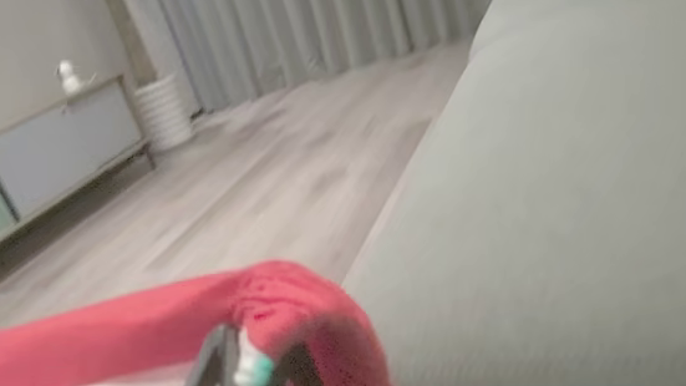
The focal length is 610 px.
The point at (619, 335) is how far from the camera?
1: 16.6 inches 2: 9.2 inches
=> 1
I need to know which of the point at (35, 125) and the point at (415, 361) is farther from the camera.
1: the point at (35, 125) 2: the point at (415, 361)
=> 1
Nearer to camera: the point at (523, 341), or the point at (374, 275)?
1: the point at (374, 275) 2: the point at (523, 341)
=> 2
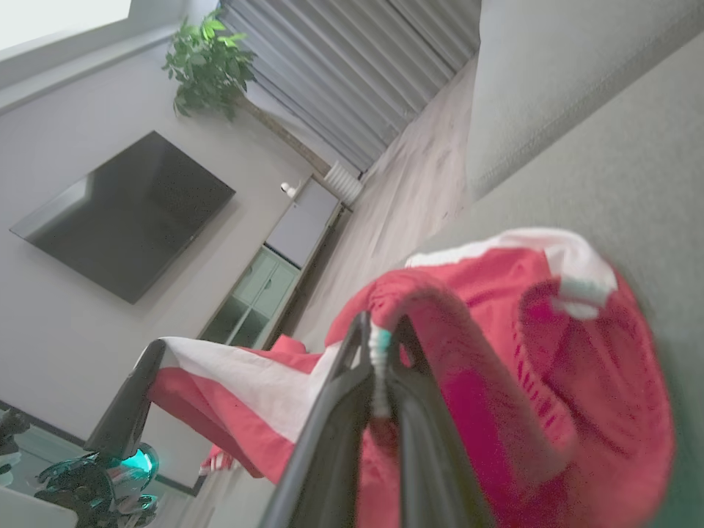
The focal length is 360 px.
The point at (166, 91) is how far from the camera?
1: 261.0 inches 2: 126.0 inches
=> 2
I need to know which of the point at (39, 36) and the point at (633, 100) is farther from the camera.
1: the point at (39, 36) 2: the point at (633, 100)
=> 1
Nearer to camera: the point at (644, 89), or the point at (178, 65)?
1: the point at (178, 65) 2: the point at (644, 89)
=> 2
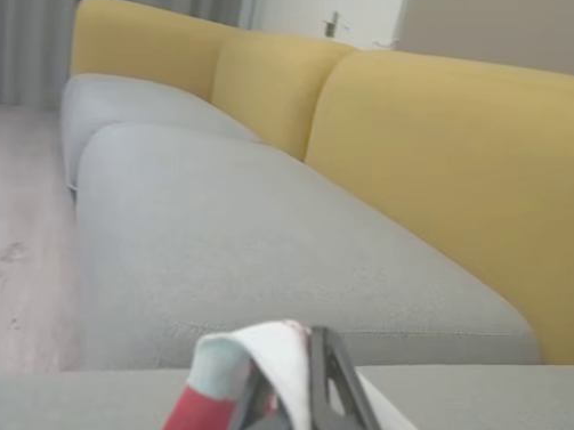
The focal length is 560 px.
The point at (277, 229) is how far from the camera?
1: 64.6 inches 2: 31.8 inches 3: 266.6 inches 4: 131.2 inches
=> 2
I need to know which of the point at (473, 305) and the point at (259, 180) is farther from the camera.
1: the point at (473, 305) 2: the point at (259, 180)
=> 2
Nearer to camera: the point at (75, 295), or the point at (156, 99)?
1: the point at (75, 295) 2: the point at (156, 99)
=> 1
